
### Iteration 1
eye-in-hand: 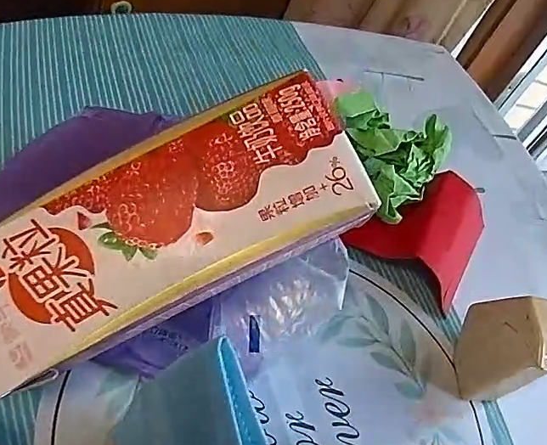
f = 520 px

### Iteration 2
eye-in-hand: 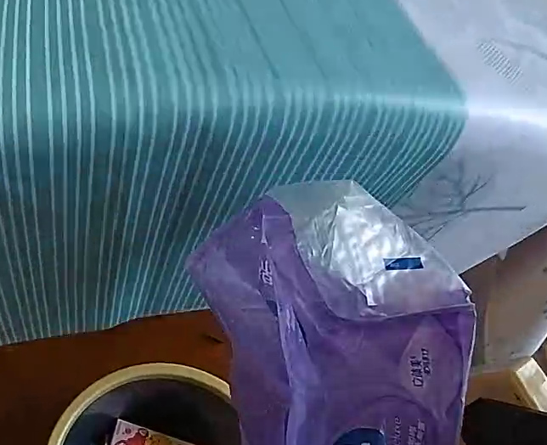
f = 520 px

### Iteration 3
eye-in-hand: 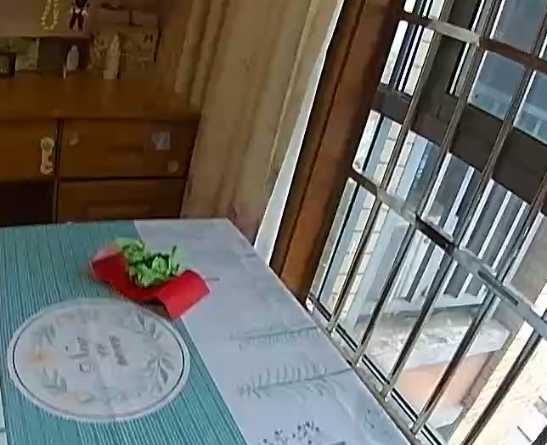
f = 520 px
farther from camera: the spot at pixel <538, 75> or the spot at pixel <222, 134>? The spot at pixel <222, 134>.
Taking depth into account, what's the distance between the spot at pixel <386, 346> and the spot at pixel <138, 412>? Around 75.2 centimeters.
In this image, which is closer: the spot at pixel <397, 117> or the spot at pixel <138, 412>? The spot at pixel <138, 412>.
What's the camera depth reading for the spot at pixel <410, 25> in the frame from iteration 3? Around 104.7 centimeters.
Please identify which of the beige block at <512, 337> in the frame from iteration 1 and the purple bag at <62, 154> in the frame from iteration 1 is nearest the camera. The purple bag.
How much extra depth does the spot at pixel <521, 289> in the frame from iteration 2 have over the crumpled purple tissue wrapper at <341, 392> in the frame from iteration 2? Around 24.3 centimeters.
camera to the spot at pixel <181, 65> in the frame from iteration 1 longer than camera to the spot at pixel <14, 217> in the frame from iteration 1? Yes.
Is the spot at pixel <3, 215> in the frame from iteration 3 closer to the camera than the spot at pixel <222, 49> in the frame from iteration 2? No.
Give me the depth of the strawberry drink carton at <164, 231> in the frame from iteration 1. Around 14.7 centimeters.
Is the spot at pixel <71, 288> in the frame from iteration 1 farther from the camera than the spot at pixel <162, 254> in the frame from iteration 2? No.
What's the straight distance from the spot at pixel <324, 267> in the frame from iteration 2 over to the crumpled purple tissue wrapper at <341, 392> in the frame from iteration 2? Around 3.4 centimeters.
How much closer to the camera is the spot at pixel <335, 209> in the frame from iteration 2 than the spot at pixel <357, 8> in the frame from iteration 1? 57.0 centimeters.
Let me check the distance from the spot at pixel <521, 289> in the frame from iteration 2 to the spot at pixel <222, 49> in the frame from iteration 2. Around 31.3 centimeters.
